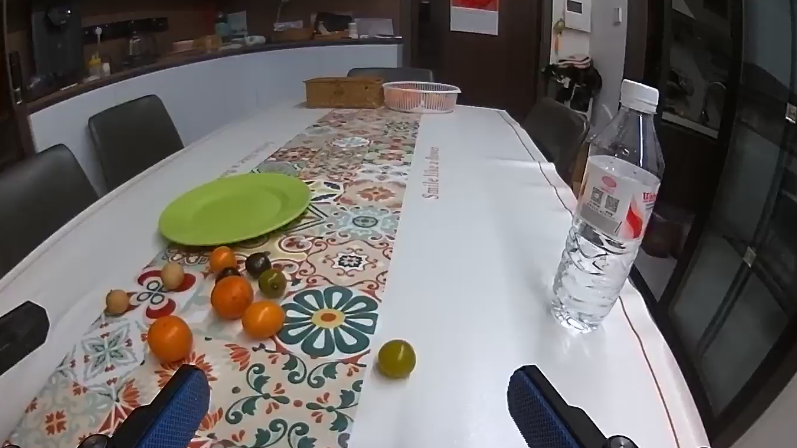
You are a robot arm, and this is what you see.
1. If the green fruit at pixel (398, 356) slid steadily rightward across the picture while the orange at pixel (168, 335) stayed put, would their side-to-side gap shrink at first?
No
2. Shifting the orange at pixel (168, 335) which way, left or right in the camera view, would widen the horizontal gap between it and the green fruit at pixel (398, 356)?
Left
